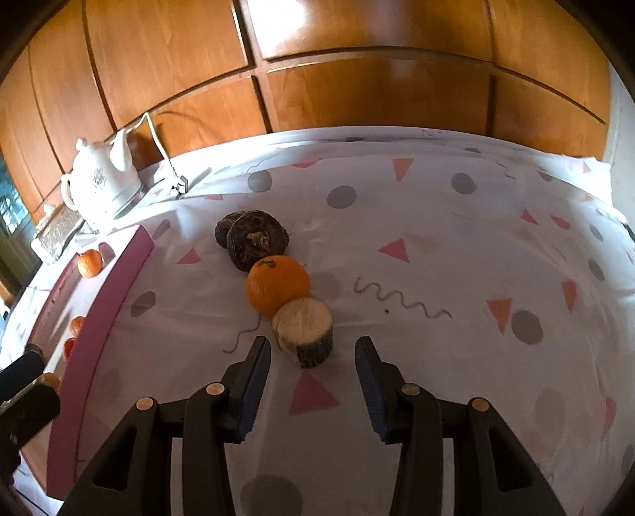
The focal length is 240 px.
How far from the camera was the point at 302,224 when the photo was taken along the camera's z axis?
0.720ft

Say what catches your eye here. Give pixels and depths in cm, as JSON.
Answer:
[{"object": "patterned cloth", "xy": [457, 278], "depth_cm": 15.5}, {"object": "pale cut cylinder", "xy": [304, 328], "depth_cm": 12.3}]

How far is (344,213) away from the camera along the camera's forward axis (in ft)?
0.72

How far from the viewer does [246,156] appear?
360 millimetres

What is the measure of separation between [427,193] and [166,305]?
265 millimetres

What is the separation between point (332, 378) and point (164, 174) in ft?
1.59

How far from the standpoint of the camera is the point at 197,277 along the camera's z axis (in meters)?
0.19

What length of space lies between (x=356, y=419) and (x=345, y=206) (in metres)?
0.18

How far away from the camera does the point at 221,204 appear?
258 mm

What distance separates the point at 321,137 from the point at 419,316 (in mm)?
323

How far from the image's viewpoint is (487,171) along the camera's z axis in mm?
207

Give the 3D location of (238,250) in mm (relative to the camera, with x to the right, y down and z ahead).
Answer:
(-55, -19, 174)

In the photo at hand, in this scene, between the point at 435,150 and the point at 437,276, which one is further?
the point at 435,150

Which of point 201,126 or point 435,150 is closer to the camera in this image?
point 435,150

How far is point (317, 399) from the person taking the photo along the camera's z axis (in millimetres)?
118

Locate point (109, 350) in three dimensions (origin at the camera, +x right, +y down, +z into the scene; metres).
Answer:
(-0.174, 0.063, 0.149)

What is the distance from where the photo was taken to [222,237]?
0.20 metres

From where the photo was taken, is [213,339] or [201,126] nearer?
[213,339]
